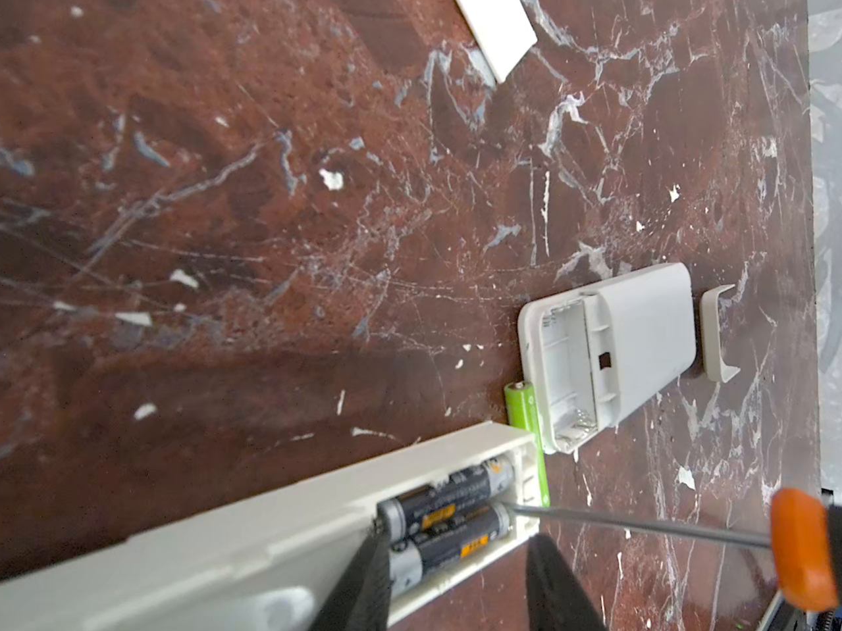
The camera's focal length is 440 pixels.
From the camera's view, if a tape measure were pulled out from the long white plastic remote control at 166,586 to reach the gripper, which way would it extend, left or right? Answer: right
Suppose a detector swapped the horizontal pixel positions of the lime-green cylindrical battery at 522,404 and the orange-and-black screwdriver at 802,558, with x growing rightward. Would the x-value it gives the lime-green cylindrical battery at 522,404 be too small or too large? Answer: too large
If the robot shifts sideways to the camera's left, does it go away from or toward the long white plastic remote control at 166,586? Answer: toward
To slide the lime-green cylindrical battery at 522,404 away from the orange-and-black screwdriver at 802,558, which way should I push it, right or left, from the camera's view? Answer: left
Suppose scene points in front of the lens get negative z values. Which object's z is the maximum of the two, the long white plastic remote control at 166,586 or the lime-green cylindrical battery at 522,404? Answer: the long white plastic remote control
